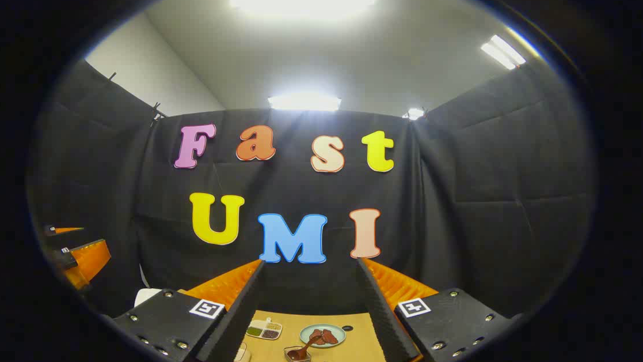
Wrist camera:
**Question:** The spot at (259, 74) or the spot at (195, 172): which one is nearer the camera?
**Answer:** The spot at (195, 172).

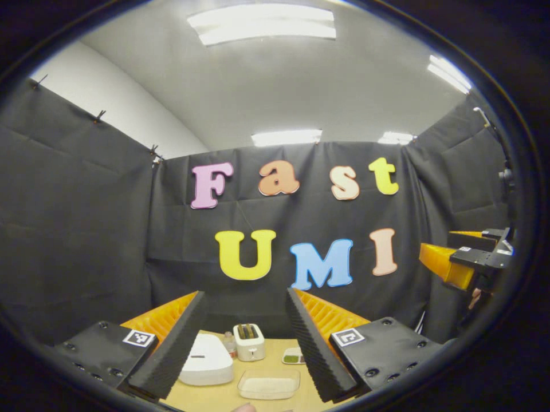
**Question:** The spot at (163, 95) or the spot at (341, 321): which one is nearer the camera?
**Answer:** The spot at (341, 321).

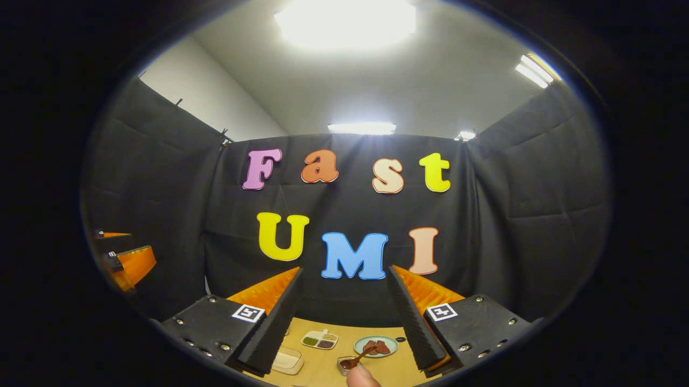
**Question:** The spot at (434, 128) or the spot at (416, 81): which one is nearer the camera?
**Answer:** The spot at (416, 81).

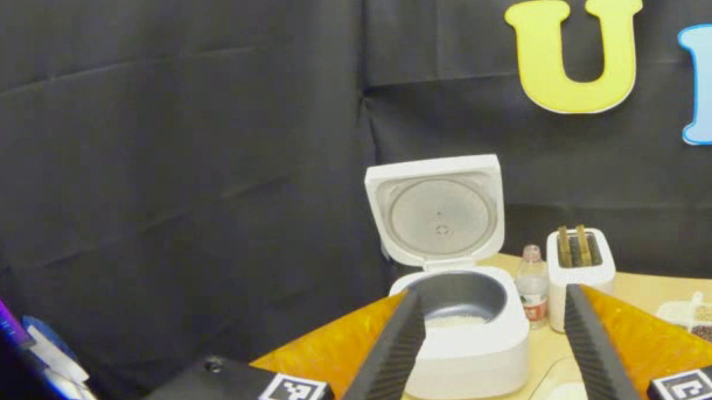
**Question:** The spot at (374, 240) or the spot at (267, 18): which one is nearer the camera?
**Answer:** The spot at (267, 18).

